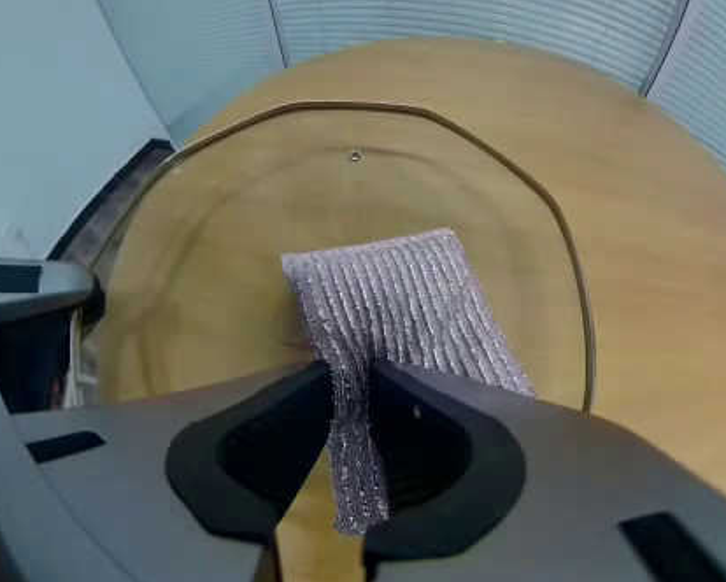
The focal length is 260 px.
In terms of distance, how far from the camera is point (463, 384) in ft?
0.292

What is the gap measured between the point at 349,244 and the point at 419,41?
0.533m

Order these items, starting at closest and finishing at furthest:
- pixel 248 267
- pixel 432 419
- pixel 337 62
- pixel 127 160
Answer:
pixel 432 419
pixel 248 267
pixel 337 62
pixel 127 160

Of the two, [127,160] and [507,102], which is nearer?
[507,102]

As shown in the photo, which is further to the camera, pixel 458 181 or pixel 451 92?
pixel 451 92

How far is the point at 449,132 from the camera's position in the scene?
25.7 cm

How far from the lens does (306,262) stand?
0.122 metres

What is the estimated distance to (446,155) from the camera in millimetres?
241

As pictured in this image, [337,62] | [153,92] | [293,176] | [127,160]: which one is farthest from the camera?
[127,160]

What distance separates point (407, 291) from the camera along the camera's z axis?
119mm

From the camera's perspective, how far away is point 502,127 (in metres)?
0.259

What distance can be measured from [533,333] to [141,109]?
79.83 inches

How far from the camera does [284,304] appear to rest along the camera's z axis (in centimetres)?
19.1

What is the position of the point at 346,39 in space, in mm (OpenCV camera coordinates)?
(-40, -697, 534)

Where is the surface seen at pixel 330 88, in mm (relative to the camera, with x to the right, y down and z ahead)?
(-46, -295, 314)

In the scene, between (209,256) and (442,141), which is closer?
(209,256)

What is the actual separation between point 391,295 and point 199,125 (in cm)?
156.0

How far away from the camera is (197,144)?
0.893 feet

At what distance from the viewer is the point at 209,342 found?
7.13 inches

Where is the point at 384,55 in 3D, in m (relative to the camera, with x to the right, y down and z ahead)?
(0.046, -0.427, 0.365)

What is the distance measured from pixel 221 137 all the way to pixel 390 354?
1.110ft

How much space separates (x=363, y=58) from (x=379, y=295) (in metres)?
0.478

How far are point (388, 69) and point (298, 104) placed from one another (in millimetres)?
173
